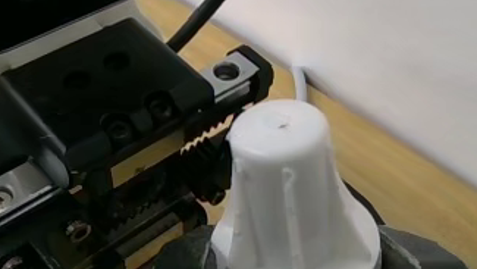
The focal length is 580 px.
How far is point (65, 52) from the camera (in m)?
0.123
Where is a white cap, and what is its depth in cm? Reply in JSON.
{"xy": [295, 243], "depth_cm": 8.0}
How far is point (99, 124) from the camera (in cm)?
11.5
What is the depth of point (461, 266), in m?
0.078
